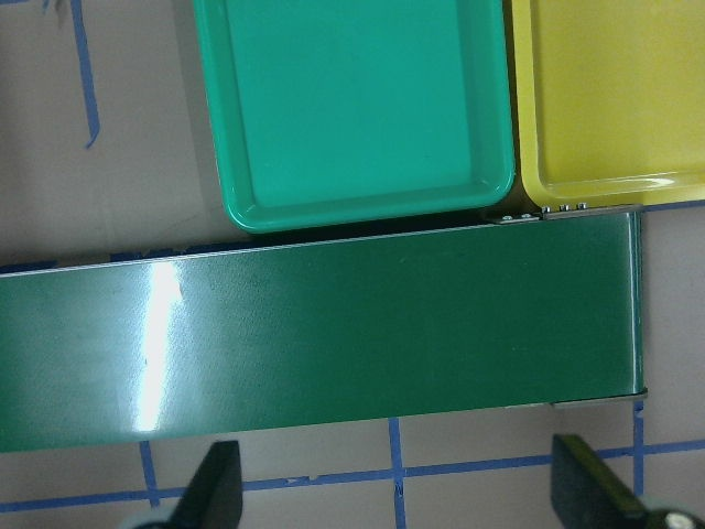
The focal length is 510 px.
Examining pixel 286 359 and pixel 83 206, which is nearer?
pixel 286 359

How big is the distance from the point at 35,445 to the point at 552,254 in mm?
457

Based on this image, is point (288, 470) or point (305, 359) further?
point (288, 470)

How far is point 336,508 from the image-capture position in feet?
1.685

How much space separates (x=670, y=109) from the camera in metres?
0.452

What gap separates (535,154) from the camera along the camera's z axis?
433 millimetres

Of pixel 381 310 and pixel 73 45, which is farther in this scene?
pixel 73 45

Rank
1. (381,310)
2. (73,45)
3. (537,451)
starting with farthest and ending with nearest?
1. (537,451)
2. (73,45)
3. (381,310)

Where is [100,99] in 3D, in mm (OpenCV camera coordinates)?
(-227, -147, 457)

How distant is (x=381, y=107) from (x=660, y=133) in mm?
249

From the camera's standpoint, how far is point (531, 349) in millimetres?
414

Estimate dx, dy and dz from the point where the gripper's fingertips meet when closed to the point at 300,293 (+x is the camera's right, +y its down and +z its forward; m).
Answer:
(-0.056, -0.034, 0.251)

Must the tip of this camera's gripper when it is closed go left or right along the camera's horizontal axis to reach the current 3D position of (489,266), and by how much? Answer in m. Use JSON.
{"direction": "right", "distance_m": 0.095}

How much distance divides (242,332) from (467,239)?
195mm

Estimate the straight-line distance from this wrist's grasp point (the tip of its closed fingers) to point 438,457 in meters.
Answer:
0.376

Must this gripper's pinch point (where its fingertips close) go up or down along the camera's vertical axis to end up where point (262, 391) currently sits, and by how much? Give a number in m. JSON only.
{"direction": "down", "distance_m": 0.048}

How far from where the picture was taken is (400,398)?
0.422 metres

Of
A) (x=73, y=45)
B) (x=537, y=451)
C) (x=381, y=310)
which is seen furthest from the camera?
(x=537, y=451)

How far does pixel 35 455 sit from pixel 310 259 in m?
0.358

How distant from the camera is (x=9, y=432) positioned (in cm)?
42.9

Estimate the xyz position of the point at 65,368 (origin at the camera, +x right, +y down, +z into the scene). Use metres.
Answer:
(-0.239, 0.086, 0.423)

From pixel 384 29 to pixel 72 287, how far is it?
339 mm

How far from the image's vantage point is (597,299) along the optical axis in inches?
16.06

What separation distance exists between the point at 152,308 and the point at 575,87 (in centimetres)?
40.7

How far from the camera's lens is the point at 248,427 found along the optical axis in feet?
1.409

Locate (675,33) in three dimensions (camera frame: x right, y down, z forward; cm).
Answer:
(27.9, -20.1, 44.2)

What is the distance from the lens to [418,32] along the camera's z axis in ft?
1.456
